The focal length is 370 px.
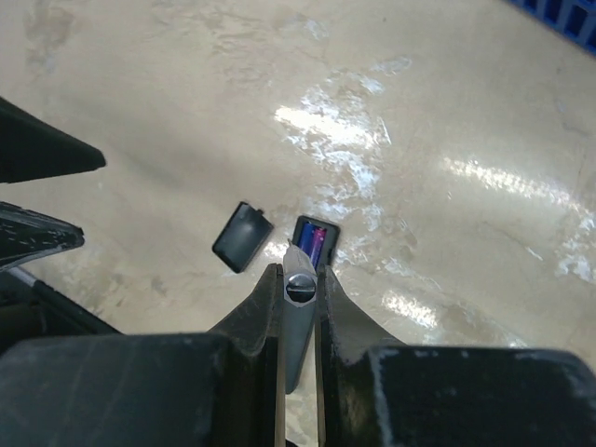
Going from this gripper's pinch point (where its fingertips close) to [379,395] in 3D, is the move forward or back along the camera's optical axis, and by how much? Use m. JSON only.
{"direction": "back", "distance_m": 0.112}

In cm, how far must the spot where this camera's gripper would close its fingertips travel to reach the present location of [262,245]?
18.2

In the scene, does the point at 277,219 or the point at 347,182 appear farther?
the point at 277,219

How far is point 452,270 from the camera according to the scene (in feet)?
0.88

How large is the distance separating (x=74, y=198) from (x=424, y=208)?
387 mm

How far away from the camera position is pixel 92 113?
40.7 cm

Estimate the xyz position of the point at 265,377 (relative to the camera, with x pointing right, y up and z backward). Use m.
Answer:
(-0.008, -0.029, -0.072)

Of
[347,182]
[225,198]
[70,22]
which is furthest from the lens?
[70,22]

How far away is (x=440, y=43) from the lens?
266 mm

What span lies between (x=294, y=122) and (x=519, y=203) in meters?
0.18

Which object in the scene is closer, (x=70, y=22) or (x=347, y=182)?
(x=347, y=182)

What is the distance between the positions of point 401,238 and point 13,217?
242 millimetres

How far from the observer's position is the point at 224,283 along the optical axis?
0.34m

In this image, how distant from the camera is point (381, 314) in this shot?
0.29 meters

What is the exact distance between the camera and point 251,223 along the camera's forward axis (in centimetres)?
32.6

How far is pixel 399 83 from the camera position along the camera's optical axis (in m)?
0.28

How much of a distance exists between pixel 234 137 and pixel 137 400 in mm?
325

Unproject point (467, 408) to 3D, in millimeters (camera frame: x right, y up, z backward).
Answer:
(14, -15, -30)

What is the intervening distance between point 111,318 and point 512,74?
44.2cm

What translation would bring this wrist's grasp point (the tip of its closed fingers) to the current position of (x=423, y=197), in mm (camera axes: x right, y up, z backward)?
(90, 41, -125)

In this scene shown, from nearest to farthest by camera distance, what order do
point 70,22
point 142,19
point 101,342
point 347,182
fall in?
point 101,342, point 347,182, point 142,19, point 70,22

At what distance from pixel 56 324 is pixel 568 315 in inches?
19.78

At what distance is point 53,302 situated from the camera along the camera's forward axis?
1.418 feet

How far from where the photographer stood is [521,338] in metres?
0.25

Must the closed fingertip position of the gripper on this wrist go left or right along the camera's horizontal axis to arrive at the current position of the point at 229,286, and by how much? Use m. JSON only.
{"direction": "left", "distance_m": 0.070}

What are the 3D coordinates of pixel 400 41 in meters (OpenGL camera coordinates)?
(0.073, 0.143, -0.277)

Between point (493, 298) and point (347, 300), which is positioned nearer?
point (347, 300)
